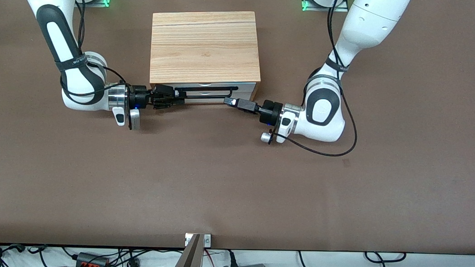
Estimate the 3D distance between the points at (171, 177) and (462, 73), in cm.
120.3
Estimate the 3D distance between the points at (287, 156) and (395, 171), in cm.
37.9
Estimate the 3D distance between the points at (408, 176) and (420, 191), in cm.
5.9
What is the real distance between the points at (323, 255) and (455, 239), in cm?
44.0
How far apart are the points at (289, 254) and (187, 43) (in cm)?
76.3
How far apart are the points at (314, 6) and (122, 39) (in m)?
0.832
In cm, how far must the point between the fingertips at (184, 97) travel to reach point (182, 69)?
9.3
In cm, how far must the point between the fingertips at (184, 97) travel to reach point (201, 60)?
13.2
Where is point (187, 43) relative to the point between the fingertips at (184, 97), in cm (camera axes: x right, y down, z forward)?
0.9, -17.5, -0.2
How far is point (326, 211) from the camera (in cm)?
98.9
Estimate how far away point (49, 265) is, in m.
0.952
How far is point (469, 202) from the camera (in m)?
1.003
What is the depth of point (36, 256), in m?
0.939
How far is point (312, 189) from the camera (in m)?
1.016
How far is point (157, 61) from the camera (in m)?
0.940
